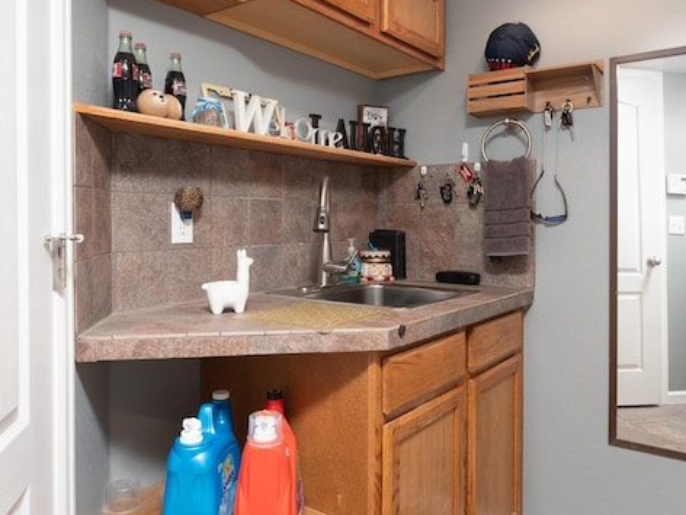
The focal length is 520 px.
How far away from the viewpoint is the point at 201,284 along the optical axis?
1.70 metres

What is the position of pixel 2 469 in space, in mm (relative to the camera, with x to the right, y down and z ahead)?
(-529, 328, 834)

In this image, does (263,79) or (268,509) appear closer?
(268,509)

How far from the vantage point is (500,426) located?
1.91 meters

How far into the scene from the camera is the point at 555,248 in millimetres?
2063

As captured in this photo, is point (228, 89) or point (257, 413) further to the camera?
point (228, 89)

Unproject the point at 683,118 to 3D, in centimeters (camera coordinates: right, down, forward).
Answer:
(120, -49, 179)

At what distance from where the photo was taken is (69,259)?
3.69ft

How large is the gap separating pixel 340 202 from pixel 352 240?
0.20 meters

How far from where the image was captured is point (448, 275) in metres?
2.22

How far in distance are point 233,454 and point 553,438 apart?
138cm

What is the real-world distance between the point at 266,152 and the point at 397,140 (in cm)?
72

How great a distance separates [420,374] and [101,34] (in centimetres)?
123

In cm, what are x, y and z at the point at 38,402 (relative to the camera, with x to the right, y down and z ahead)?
(-56, 27, 98)

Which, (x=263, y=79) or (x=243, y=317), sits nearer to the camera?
(x=243, y=317)

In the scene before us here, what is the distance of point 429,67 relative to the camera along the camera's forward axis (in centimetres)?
228

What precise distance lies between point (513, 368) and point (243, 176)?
4.08 ft

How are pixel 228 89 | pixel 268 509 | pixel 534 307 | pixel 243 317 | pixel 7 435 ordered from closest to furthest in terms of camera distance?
pixel 7 435 < pixel 268 509 < pixel 243 317 < pixel 228 89 < pixel 534 307

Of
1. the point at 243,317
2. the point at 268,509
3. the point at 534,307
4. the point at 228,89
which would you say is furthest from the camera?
the point at 534,307

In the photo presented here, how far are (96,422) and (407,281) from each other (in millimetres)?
1362

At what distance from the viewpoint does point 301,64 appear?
2080 mm

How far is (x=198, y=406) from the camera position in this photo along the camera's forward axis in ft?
5.46

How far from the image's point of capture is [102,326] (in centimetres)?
129
